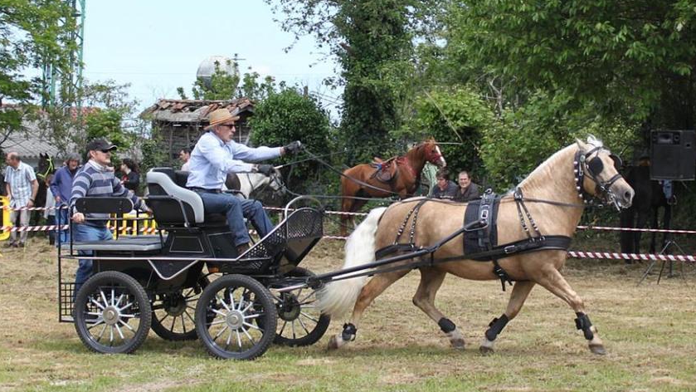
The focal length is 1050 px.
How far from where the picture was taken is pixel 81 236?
10203 mm

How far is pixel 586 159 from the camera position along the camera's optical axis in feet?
29.6

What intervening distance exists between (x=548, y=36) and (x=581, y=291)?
4152mm

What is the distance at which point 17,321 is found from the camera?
11.2 m

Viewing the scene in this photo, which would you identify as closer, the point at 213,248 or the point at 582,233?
the point at 213,248

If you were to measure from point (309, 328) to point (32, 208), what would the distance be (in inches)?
389

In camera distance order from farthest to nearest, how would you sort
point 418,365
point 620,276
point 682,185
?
point 682,185
point 620,276
point 418,365

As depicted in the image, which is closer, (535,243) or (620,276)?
(535,243)

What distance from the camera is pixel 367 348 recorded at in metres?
9.61

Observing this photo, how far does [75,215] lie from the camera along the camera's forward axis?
31.2ft

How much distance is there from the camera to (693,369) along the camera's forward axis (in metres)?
8.35

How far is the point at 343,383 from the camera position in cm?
772

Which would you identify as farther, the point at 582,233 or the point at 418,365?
the point at 582,233

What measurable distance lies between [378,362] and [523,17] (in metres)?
8.70

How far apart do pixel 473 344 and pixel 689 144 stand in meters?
7.70

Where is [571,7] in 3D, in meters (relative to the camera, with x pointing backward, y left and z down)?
(-15.57, -3.32, -2.79)

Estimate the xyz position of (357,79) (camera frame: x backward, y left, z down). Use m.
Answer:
(-25.07, -0.22, -2.79)

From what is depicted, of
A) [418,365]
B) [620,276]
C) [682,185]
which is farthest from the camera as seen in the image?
[682,185]

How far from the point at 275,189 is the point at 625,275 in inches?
323

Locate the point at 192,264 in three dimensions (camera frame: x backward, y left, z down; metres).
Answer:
(-9.04, 1.34, 0.59)

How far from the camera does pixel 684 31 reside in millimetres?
15622

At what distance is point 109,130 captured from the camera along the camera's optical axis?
26.6 metres

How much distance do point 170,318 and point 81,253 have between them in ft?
5.02
